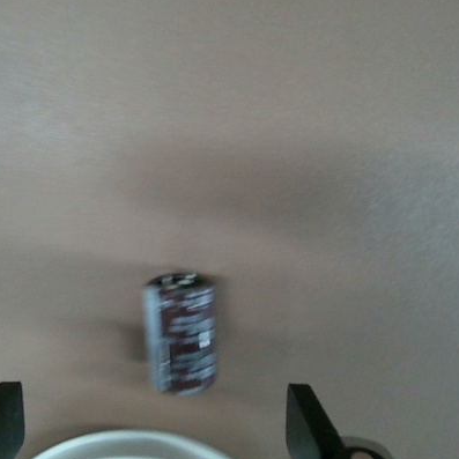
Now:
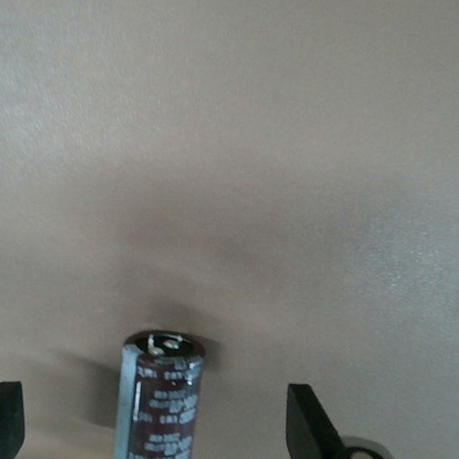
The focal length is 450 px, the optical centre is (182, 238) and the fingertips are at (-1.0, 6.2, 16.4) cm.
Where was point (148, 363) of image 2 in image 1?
[165, 296]
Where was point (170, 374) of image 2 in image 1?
[185, 302]
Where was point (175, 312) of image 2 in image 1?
[186, 258]
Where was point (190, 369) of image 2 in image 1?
[203, 296]
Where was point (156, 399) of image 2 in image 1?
[176, 324]
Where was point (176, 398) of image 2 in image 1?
[193, 321]
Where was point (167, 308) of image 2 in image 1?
[178, 255]
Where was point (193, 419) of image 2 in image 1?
[213, 338]
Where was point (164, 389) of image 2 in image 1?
[182, 315]
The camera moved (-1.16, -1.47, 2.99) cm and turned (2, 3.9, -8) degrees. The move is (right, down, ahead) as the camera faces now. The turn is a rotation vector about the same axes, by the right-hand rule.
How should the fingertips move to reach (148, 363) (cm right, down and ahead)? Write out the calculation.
Same point in image 1: (165, 296)
Lens distortion: small
Without the rotation = (165, 296) rotated by (-2, -3.9, 8) degrees = (125, 307)
Disparity in y = 307 - 363 = -56 px
Pixels from centre = 307 - 238 = 69 px
Depth = (focal length * move down - pixels from centre * move ahead) / disparity = (450 * (-1.47) - 69 * 2.99) / (-56) = (-661.5 - 206.31) / (-56) = -867.81 / (-56) = 15.5 cm
Right of the camera = (x - centre x) * depth / focal length = (148 - 182) * 15.5 / 450 = -1.2 cm
Down from the camera = (y - centre y) * depth / focal length = (363 - 238) * 15.5 / 450 = 4.3 cm
From the fingertips = (right, down, depth) - fingertips = (-1.2, 4.3, 15.5) - (-1.0, 6.2, 16.4) = (-0.2, -1.9, -0.9) cm
Would closing now pinch that exact spot? no
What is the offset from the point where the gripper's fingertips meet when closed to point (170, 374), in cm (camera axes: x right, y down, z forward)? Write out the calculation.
Same point in image 1: (185, 302)
Lens distortion: small
Without the rotation = (185, 302) rotated by (-2, -3.9, 8) degrees = (144, 316)
Disparity in y = 316 - 374 = -58 px
Pixels from centre = 316 - 238 = 78 px
Depth = (focal length * move down - pixels from centre * move ahead) / disparity = (450 * (-1.47) - 78 * 2.99) / (-58) = (-661.5 - 233.22) / (-58) = -894.72 / (-58) = 15.4 cm
Right of the camera = (x - centre x) * depth / focal length = (170 - 182) * 15.4 / 450 = -0.4 cm
Down from the camera = (y - centre y) * depth / focal length = (374 - 238) * 15.4 / 450 = 4.7 cm
From the fingertips = (right, down, depth) - fingertips = (-0.4, 4.7, 15.4) - (-1.0, 6.2, 16.4) = (0.6, -1.5, -1.0) cm
Would closing now pinch that exact spot? maybe
